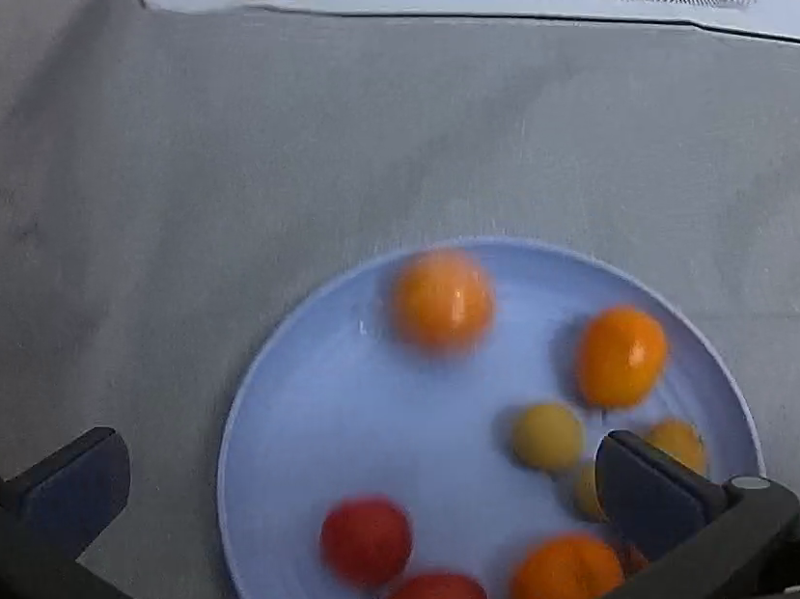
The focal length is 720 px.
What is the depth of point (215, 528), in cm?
24.2
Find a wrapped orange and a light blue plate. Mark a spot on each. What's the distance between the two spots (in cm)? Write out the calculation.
Wrapped orange: at (444, 299), depth ≈ 26.8 cm
Light blue plate: at (312, 391), depth ≈ 26.4 cm
Offset in the image plane ≈ 6.0 cm
Depth offset = 26.8 - 26.4 = 0.4 cm
Total distance = √(offset in the image plane² + depth offset²) = √(6.0² + 0.4²) = 6.0 cm
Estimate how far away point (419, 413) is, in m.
0.265
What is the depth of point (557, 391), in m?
0.268
